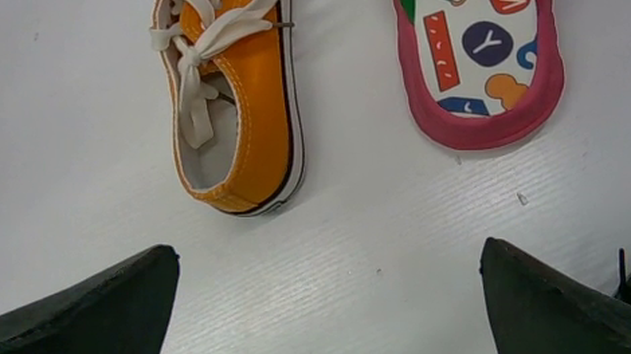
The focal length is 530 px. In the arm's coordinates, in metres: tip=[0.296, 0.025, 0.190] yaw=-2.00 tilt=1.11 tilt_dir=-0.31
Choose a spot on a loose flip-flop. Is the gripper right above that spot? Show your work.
Loose flip-flop: pixel (478, 10)
Going straight down, the gripper lands at: (407, 278)
Gap right in the picture ≈ 0.049 m
Gap up in the picture ≈ 0.137 m
Picture right, in the arm's axes = (cos(yaw), sin(yaw)) = (cos(-2.00), sin(-2.00)) = (-0.416, -0.909)
Picture up, in the arm's axes = (-sin(yaw), cos(yaw)) = (0.909, -0.416)
Move = gap right × picture right + gap up × picture up = 0.049 × (-0.416, -0.909) + 0.137 × (0.909, -0.416) = (0.104, -0.102) m
Target = tip + move = (0.296, 0.025) + (0.104, -0.102) = (0.400, -0.077) m
Length of the move = √(0.104² + (-0.102)²) = 0.146 m
Lined up (within 0.02 m)? 0.146 ≥ 0.02, so no
